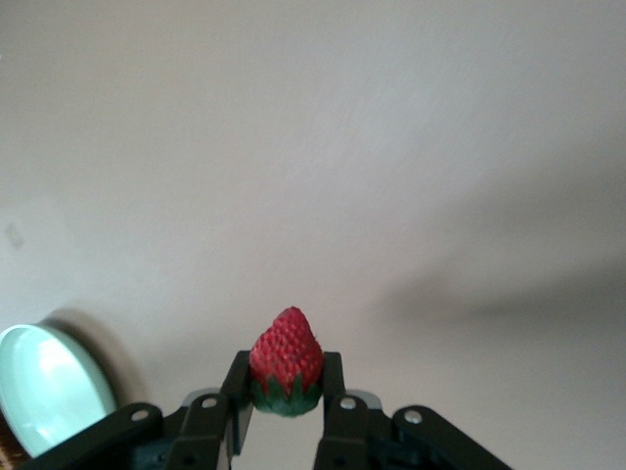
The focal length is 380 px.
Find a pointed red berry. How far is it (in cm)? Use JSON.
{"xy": [286, 359], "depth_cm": 14.5}
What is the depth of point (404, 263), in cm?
24.6
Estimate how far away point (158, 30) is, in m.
0.29
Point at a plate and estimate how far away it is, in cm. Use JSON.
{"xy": [44, 387], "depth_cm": 44.9}
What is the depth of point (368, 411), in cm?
11.6
